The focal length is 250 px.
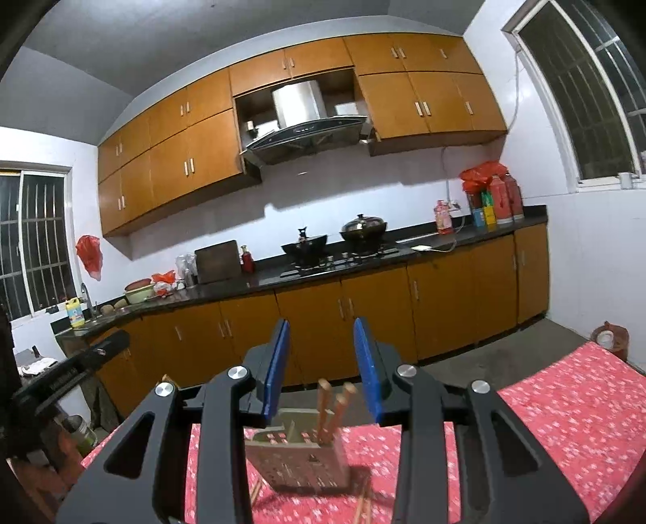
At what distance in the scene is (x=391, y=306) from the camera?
4.461 feet

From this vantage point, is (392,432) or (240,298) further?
(240,298)

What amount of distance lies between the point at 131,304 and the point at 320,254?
177.7 centimetres

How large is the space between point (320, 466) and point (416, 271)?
1228mm

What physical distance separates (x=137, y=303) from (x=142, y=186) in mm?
1001

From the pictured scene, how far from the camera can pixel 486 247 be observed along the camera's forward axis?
4.173 feet

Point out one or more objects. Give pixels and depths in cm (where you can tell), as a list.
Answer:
- stove (330, 264): 147.5 cm
- red jar (610, 339)
- perforated metal utensil holder (299, 456): 22.9 cm
- red floral tablecloth (565, 403)

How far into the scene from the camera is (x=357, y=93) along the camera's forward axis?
4.996 ft

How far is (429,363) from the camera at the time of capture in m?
1.418

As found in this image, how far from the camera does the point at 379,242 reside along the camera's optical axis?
1.587 metres

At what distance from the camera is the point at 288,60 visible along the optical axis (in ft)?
4.521

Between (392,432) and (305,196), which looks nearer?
(392,432)

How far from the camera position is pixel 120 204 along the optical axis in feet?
5.302

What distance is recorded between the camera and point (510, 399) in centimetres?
31.4

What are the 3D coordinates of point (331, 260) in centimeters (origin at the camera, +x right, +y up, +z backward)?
(5.6, 0.5, -152.4)

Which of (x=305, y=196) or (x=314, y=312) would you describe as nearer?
(x=314, y=312)

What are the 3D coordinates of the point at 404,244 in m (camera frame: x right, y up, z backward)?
(0.554, 0.118, -1.625)

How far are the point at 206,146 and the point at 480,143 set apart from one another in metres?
2.221
